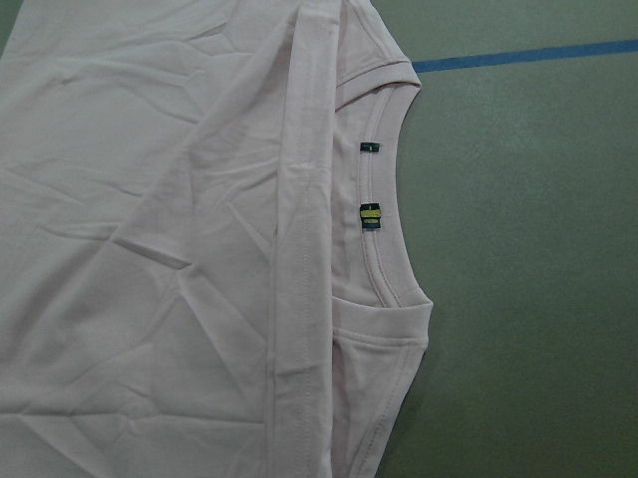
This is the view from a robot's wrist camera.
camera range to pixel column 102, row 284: 29.1cm.
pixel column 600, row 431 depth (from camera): 21.7cm.
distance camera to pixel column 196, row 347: 26.5cm.
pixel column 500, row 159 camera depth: 28.3cm.
